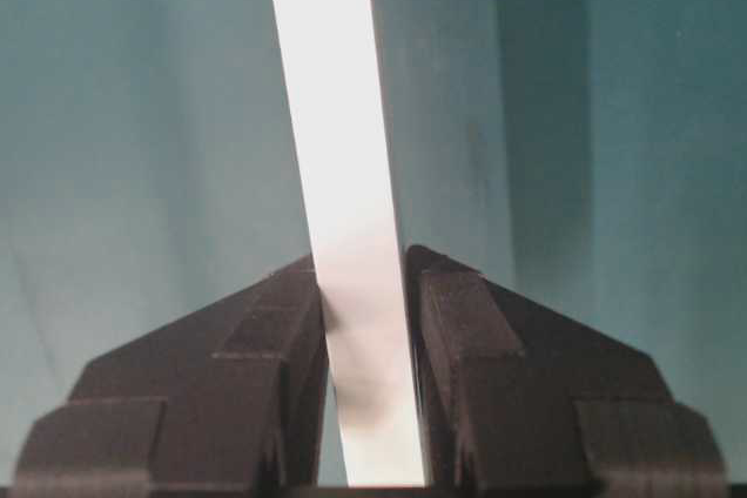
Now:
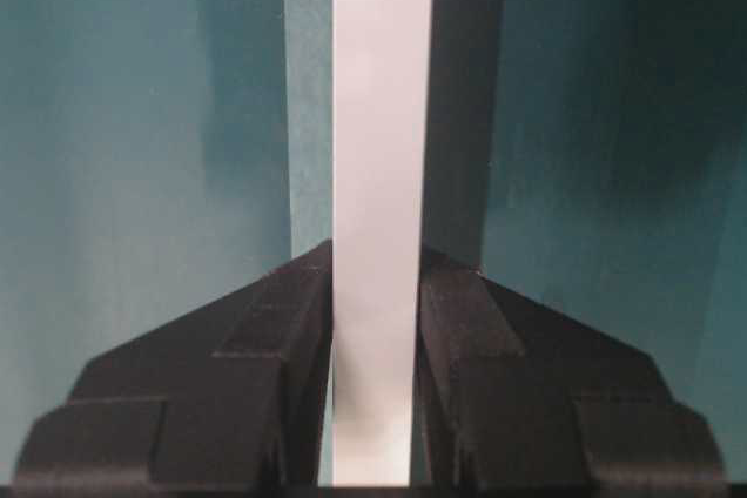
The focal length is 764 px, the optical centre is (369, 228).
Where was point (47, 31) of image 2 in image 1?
[165, 11]
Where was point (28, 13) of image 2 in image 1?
[155, 2]
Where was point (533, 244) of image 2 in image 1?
[449, 98]
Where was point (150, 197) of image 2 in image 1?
[228, 99]
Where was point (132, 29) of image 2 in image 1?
[209, 3]
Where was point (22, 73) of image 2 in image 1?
[154, 36]
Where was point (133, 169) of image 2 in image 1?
[217, 84]
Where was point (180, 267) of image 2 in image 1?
[249, 140]
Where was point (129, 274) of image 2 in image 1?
[221, 148]
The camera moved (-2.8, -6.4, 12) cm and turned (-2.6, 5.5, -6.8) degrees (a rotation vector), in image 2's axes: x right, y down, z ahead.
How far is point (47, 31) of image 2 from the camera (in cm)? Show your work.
Match in image 1: (165, 11)
Lens distortion: small
Without the rotation = (165, 11) rotated by (2.6, -5.5, 6.8) degrees = (111, -62)
Disparity in y = -62 - 31 = -93 px
Pixels from centre = -62 - 228 = -290 px
Depth = (focal length * move down - pixels from centre * move ahead) / disparity = (764 * (-6.4) - (-290) * 12) / (-93) = (-4889.6 - (-3480)) / (-93) = -1409.6 / (-93) = 15.2 cm
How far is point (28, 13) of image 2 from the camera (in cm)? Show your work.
Match in image 1: (155, 2)
Lens distortion: small
Without the rotation = (155, 2) rotated by (2.6, -5.5, 6.8) degrees = (102, -73)
Disparity in y = -73 - 13 = -86 px
Pixels from centre = -73 - 228 = -301 px
Depth = (focal length * move down - pixels from centre * move ahead) / disparity = (764 * (-6.4) - (-301) * 12) / (-86) = (-4889.6 - (-3612)) / (-86) = -1277.6 / (-86) = 14.9 cm
